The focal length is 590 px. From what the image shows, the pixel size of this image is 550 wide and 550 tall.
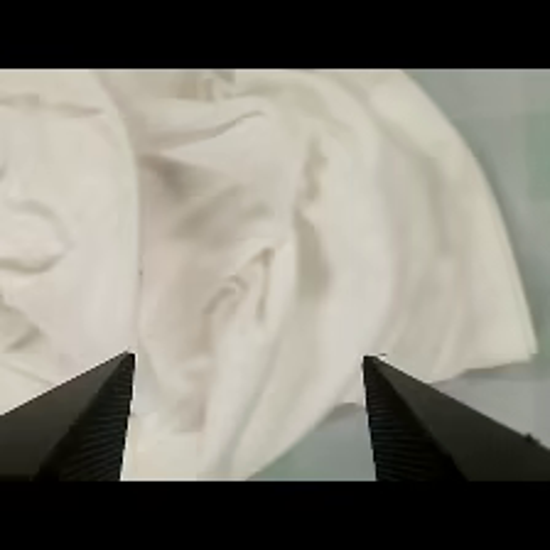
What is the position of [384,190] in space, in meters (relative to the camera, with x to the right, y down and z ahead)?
(0.063, -0.046, 0.290)

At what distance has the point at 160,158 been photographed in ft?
1.044

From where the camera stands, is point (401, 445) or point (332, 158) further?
point (332, 158)

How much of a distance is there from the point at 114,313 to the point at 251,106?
13.8 centimetres

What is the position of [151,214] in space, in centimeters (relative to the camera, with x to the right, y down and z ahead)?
(-5.8, -3.8, 32.4)

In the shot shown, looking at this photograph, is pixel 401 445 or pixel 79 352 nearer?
pixel 401 445

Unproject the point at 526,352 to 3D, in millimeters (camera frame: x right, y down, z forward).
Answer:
(130, 33, 283)

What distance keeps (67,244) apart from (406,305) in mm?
192

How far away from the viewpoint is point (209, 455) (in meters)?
0.332

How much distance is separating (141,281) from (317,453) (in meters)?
0.135

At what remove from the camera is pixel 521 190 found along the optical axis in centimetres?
27.5

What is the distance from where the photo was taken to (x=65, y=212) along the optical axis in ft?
1.105

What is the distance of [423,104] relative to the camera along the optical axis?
0.919 ft

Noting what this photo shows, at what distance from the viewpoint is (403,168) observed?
286 mm

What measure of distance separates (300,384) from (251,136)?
133mm

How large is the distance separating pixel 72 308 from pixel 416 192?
0.663ft

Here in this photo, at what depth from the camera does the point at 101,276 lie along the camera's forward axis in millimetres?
336

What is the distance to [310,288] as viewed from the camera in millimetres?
307

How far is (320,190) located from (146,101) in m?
0.106

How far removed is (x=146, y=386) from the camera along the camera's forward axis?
338 mm
